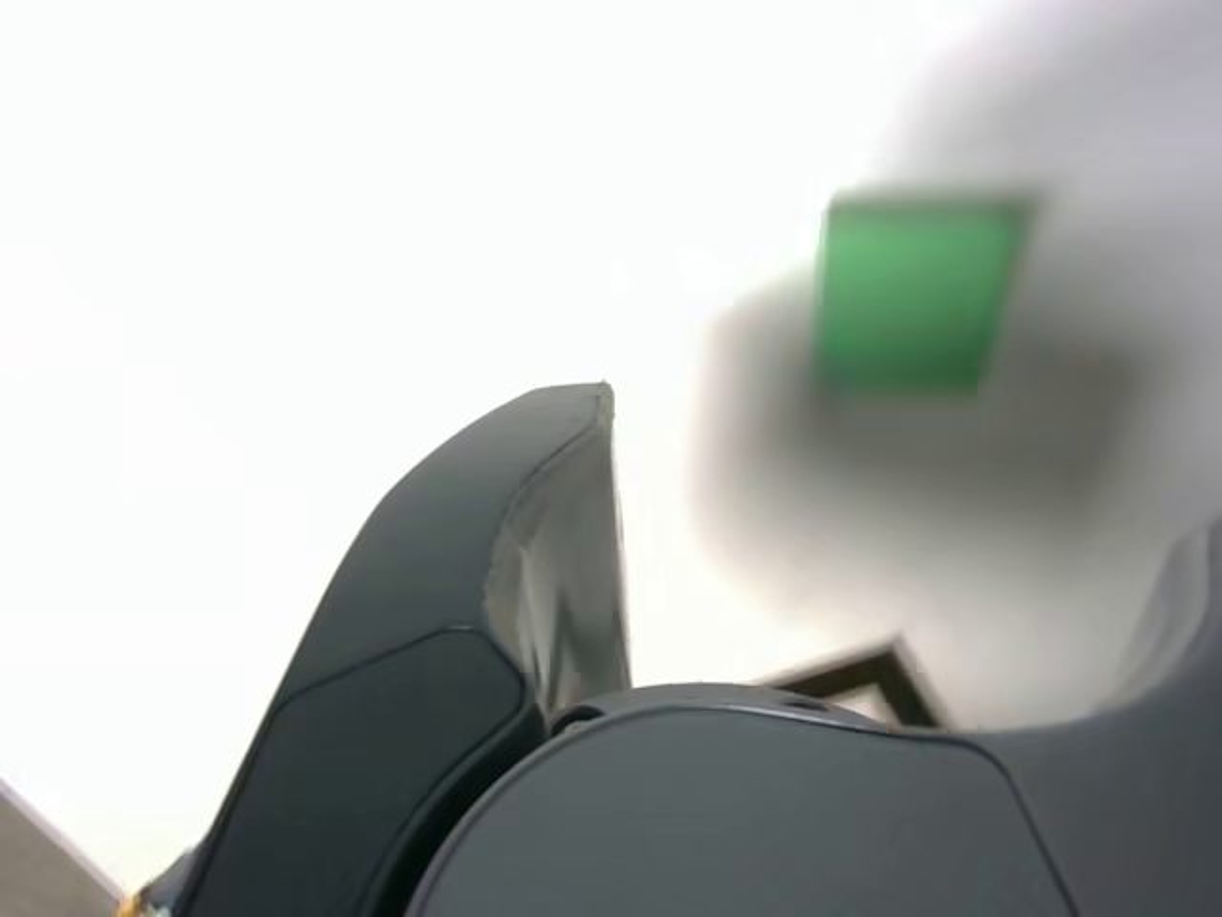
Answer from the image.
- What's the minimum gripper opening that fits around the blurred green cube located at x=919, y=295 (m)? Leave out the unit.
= 0.049
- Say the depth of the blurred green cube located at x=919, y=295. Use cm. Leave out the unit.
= 20.4
